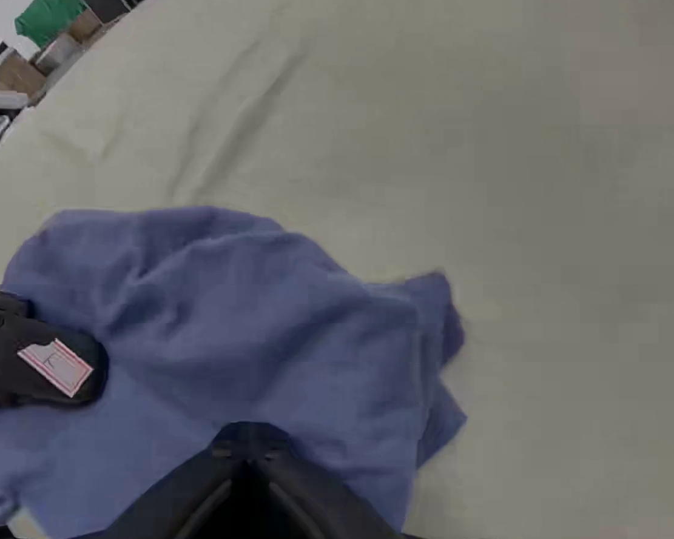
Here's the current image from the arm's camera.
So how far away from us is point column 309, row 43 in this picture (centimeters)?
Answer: I'd estimate 31.3 centimeters.
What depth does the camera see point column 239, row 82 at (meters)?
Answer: It's 0.308 meters away.
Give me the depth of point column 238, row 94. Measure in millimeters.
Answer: Point column 238, row 94 sits about 297 millimeters away.
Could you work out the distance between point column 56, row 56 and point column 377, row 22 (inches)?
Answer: That's roughly 308.6 inches.
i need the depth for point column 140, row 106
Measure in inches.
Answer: 14.5 inches from the camera.
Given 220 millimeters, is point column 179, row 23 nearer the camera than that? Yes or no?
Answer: No
